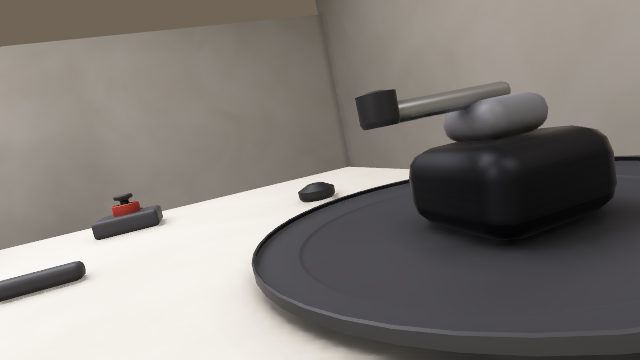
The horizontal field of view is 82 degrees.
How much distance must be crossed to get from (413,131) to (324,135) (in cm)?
82.1

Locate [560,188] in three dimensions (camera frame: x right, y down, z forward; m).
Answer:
(0.175, 0.006, 0.266)

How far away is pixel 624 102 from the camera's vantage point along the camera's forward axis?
842 millimetres

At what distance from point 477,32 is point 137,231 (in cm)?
115.1

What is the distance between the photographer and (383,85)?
5.965 ft

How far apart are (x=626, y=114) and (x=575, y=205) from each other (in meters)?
0.79

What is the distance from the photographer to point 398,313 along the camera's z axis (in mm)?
202

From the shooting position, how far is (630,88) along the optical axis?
2.705ft

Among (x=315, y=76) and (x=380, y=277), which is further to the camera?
(x=315, y=76)

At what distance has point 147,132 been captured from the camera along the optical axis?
6.726 feet

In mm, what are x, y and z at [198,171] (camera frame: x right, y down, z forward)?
(-712, -50, 2146)

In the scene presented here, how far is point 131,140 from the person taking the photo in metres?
2.03

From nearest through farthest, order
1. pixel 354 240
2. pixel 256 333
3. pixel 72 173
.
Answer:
pixel 256 333 → pixel 354 240 → pixel 72 173

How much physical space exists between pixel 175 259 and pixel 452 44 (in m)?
1.23

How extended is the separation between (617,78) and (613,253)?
841mm

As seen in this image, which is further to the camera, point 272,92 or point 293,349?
point 272,92

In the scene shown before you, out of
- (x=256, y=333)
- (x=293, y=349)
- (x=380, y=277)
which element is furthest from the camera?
(x=380, y=277)

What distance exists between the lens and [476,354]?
16.8 centimetres

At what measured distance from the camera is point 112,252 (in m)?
0.57

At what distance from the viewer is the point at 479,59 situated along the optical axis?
1211mm

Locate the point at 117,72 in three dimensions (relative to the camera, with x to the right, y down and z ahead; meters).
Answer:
(-1.100, -0.584, 1.989)

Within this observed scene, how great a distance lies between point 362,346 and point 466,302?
0.07 meters

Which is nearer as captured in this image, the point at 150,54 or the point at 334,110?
the point at 150,54
